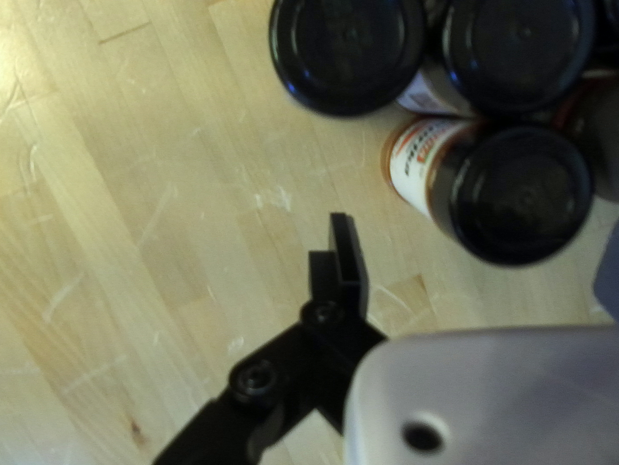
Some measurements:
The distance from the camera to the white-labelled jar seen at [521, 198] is fourteen centimetres.
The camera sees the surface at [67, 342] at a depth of twenty-six centimetres.
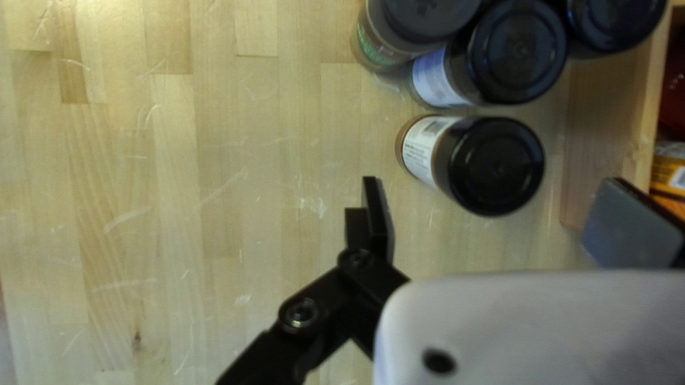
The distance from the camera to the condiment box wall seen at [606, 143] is twenty-four centimetres.
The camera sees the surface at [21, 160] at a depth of twenty-five centimetres.
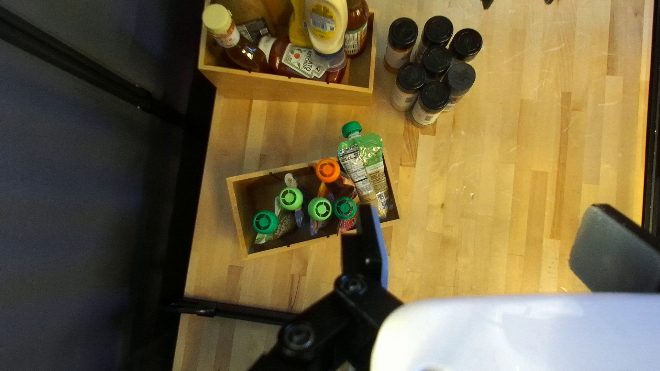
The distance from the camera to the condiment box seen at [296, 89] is sixty-one centimetres.
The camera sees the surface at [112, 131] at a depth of sixty-six centimetres.
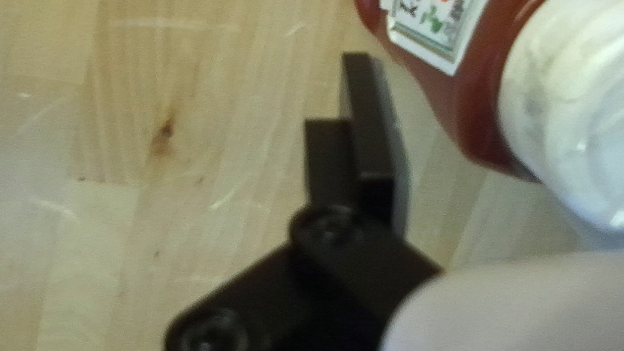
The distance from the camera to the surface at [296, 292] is eleven centimetres.
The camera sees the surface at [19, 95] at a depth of twenty-eight centimetres.
